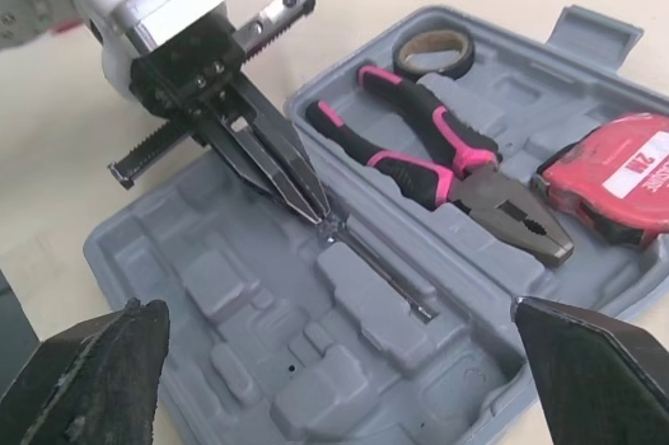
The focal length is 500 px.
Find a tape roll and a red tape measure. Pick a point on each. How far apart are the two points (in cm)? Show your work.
Tape roll: pixel (441, 40), depth ≈ 29.6 cm
Red tape measure: pixel (636, 179), depth ≈ 20.2 cm
Gap across the image ≈ 11.3 cm
Depth gap = 29.6 − 20.2 = 9.4 cm
Straight-line distance = √(gap across the image² + depth gap²) = √(11.3² + 9.4²) = 14.7 cm
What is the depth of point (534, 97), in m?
0.254
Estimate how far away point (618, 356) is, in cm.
6.9
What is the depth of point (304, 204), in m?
0.234
